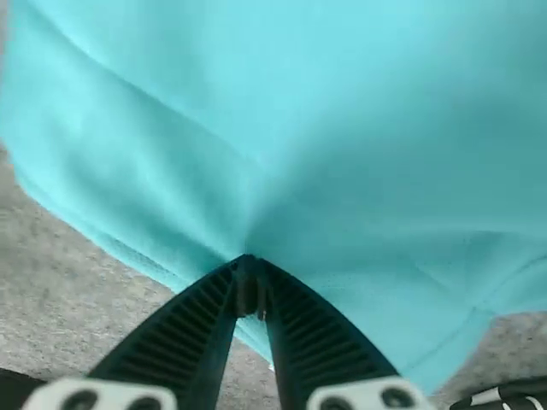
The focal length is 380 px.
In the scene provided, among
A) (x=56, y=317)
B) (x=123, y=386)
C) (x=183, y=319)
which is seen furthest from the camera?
(x=56, y=317)

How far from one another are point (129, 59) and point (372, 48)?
0.222 feet

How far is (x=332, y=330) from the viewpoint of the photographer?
9.5cm

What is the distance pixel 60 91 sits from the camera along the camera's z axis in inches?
4.55

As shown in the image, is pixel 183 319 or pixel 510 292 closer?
pixel 183 319

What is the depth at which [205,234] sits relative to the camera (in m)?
0.142

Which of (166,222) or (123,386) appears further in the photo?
(166,222)

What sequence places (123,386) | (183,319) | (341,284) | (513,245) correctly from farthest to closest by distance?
(341,284) > (513,245) > (183,319) > (123,386)

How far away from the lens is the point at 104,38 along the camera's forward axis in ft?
0.346

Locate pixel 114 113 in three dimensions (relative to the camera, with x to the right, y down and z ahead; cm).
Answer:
(-5.2, -2.8, 11.9)

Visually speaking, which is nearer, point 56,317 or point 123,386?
point 123,386

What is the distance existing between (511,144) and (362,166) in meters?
0.045

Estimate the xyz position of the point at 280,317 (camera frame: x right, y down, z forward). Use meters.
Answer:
(0.000, 0.030, 0.102)

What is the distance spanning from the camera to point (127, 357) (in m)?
0.085

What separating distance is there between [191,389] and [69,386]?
2.3cm

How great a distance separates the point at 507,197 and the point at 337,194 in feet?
0.177

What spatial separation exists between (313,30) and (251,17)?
0.055 ft

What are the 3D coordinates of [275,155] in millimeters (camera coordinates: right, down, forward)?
(-2, -16, 123)

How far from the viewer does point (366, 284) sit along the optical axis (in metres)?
0.152

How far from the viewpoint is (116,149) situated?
12.5 centimetres

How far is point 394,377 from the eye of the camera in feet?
0.255

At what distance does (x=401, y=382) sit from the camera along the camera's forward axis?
0.076m
